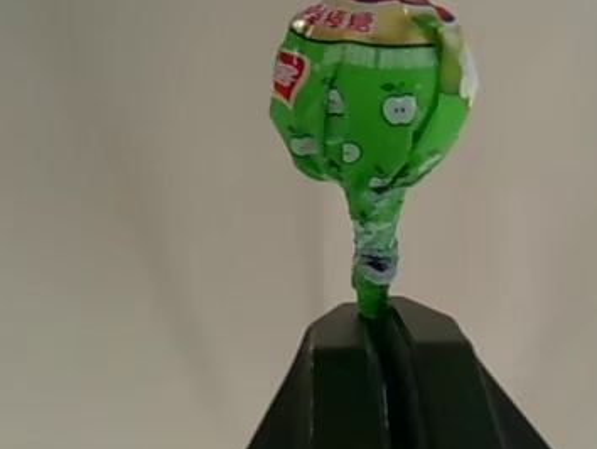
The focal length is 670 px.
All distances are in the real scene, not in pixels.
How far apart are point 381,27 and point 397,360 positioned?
0.130ft

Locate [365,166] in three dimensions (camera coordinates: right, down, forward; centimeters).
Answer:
(0.8, -0.7, 8.2)

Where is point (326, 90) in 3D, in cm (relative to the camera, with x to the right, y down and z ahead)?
(0.3, -1.6, 8.1)

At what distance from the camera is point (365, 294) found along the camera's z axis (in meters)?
0.089

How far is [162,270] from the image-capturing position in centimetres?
12.6

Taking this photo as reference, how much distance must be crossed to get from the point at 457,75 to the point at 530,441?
43 mm

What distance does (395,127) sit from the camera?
3.17 inches

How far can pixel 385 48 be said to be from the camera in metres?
0.080

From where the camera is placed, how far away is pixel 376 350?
0.267 feet

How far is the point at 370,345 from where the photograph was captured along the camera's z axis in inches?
3.07

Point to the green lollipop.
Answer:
[370,98]

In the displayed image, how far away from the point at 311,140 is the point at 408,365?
0.030m

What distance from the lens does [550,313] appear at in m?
0.119

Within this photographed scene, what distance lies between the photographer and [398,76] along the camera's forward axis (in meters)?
0.079
